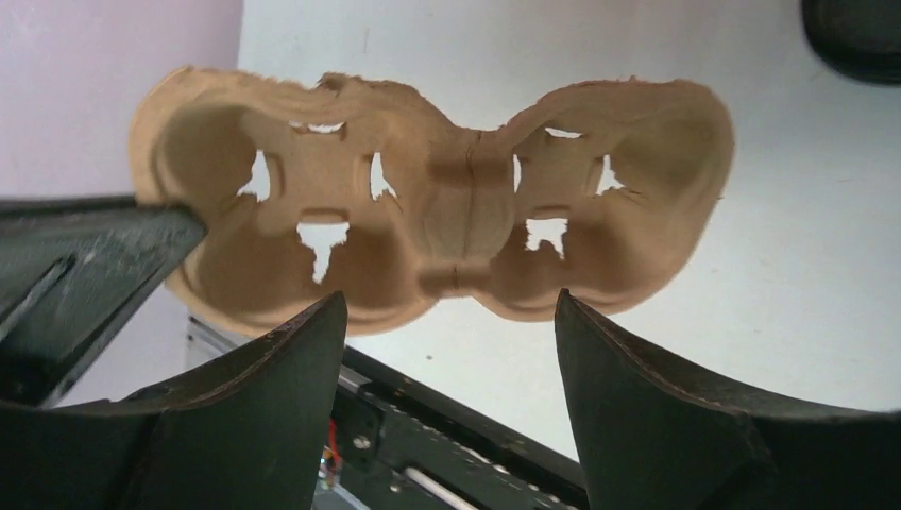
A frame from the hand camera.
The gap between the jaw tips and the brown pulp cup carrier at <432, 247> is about 30 millimetres.
